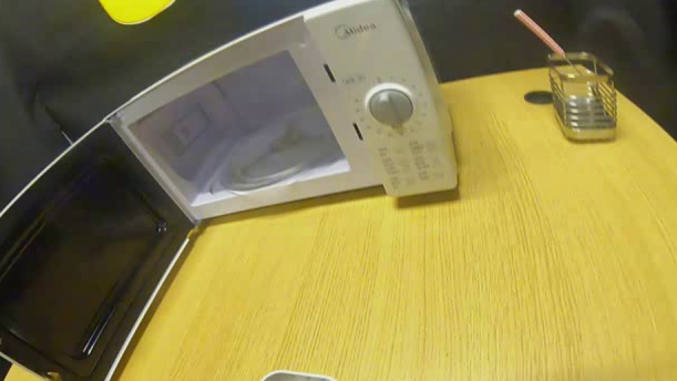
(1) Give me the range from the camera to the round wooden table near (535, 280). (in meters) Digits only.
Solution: 0.260
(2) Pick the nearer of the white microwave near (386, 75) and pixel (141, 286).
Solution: white microwave near (386, 75)
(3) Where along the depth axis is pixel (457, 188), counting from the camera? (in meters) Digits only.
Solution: 0.383
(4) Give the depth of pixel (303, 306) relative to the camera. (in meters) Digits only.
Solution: 0.333
